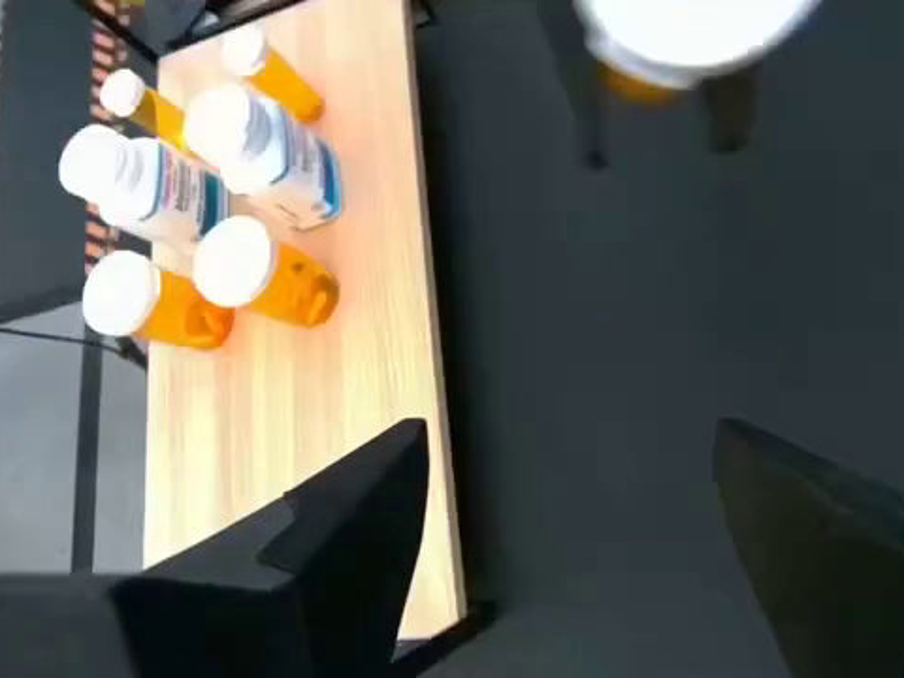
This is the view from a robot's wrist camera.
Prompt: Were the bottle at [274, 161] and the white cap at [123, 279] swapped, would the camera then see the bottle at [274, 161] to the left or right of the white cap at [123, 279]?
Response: Left

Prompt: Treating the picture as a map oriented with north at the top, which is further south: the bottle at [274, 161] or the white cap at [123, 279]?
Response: The white cap

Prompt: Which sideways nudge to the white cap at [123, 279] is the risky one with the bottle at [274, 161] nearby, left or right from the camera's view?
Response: Right

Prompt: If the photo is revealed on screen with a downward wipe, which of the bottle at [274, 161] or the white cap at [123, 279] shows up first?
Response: The bottle

